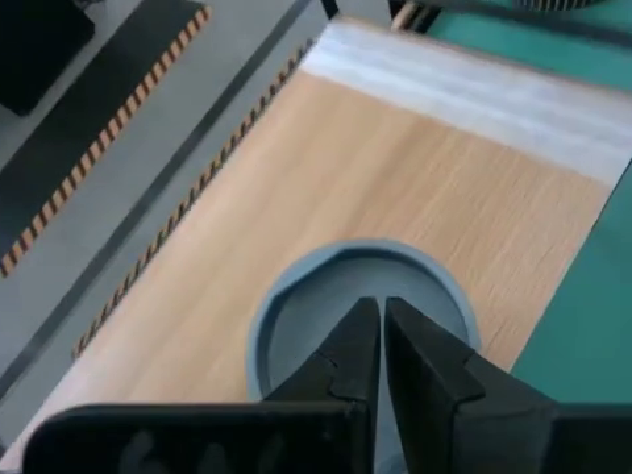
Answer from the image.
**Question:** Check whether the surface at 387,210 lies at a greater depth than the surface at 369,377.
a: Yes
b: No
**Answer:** a

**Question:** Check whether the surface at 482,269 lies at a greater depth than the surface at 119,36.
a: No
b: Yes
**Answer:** a

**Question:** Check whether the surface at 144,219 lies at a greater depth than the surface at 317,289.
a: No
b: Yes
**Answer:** b

